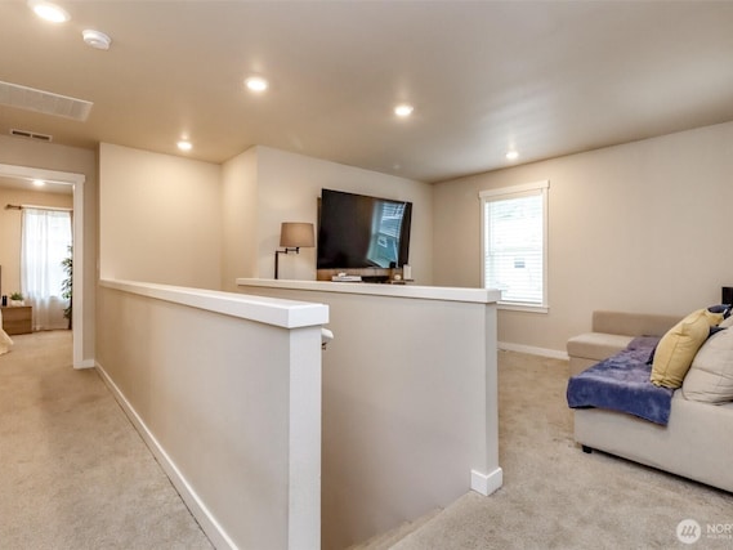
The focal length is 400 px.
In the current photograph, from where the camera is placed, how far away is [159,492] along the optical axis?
204cm

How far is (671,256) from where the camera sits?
373 cm

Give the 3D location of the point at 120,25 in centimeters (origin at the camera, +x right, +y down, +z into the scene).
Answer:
(-129, -131, 215)

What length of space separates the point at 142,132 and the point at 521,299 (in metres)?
4.50

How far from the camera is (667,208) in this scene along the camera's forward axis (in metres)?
3.75

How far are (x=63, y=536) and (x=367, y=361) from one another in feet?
5.56

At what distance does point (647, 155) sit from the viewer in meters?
3.86

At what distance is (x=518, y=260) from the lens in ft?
16.4

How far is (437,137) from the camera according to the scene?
3878mm

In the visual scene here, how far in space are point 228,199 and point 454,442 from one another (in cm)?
379

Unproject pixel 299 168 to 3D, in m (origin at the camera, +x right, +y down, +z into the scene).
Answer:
(-0.74, -1.20, 4.51)

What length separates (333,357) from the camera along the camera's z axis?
3.03 m

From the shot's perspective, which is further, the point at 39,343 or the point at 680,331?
the point at 39,343

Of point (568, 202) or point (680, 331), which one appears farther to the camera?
point (568, 202)

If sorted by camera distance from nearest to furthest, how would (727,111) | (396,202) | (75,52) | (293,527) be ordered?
1. (293,527)
2. (75,52)
3. (727,111)
4. (396,202)

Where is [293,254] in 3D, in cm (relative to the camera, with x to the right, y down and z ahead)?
(-80, -23, 445)

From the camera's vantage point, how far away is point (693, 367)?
2017mm

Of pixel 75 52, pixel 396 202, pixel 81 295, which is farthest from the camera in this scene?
pixel 396 202

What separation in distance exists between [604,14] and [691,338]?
1.74 metres

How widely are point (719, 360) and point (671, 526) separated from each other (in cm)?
83

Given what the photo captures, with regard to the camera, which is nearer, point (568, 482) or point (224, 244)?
point (568, 482)

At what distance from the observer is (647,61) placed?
2.41m

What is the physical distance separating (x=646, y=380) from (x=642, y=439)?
0.32 metres
